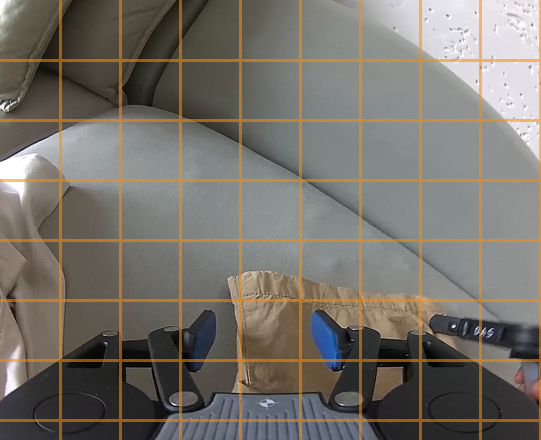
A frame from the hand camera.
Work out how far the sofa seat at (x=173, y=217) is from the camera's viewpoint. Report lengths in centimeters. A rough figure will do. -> 24 centimetres
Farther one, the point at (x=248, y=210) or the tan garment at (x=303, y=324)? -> the point at (x=248, y=210)
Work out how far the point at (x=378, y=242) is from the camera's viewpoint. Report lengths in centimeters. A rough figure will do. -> 33 centimetres
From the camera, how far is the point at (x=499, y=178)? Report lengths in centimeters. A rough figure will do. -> 32 centimetres
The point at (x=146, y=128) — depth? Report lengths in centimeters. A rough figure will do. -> 32 centimetres
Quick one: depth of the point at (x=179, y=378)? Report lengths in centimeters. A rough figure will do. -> 6 centimetres
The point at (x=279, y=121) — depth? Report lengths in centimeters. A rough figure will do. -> 38 centimetres
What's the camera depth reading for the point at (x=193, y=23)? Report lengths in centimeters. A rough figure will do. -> 36 centimetres
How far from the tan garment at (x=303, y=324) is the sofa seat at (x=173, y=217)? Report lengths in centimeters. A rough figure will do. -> 14 centimetres
